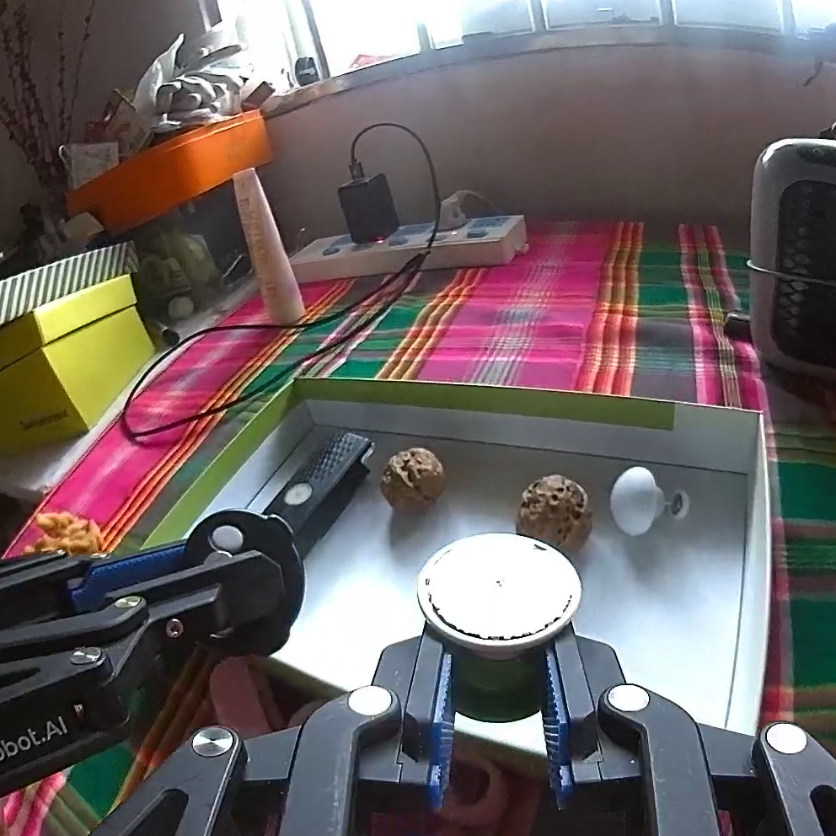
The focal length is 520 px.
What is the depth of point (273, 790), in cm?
6.2
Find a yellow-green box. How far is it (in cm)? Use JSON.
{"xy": [66, 393], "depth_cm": 34.7}
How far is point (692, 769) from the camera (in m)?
0.06
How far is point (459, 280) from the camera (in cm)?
42.0
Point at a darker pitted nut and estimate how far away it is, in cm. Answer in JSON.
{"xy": [412, 476], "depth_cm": 21.4}
